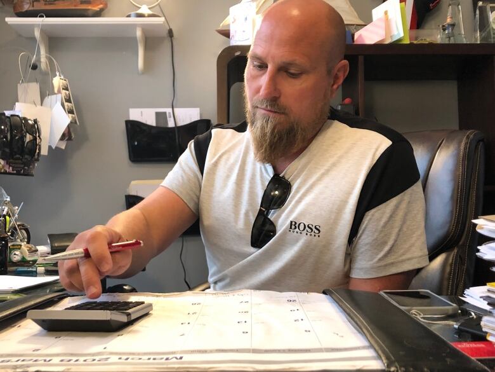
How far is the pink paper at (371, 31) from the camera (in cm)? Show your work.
Edges: (354, 43), (385, 26)
Physical size ≈ 12.7 cm
Apparent size = √((385 − 354)² + (43 − 26)²) = 35 px
Focal length ≈ 460 px
Distance = focal length × physical size ÷ apparent size = 460 × 12.7 ÷ 35 = 166.9 cm
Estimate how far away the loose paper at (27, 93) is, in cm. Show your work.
Edges: (17, 93), (40, 93)
Physical size ≈ 9.3 cm
Apparent size = 40 − 17 = 23 px
Distance = focal length × physical size ÷ apparent size = 460 × 9.3 ÷ 23 = 186.0 cm
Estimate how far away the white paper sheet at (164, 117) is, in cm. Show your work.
Edges: (128, 117), (200, 117)
Physical size ≈ 29.9 cm
Apparent size = 200 − 128 = 72 px
Distance = focal length × physical size ÷ apparent size = 460 × 29.9 ÷ 72 = 191.0 cm
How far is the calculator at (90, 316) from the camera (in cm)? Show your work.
Edges: (27, 312), (149, 312)
Physical size ≈ 12.9 cm
Apparent size = 149 − 27 = 122 px
Distance = focal length × physical size ÷ apparent size = 460 × 12.9 ÷ 122 = 48.6 cm
